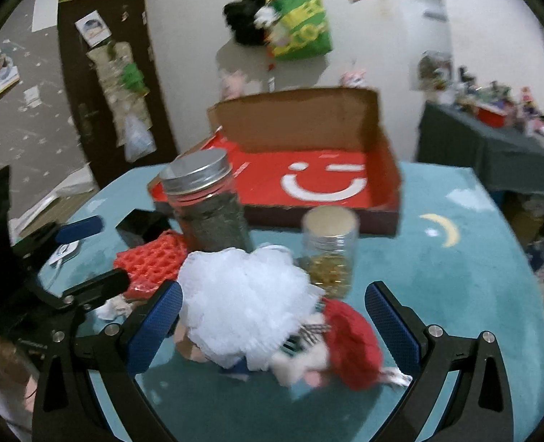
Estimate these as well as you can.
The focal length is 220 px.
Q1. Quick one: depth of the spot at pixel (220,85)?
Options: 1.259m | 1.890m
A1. 1.259m

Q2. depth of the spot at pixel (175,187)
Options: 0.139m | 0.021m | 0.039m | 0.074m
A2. 0.139m

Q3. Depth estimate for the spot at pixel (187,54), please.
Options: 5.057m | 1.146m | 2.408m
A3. 1.146m

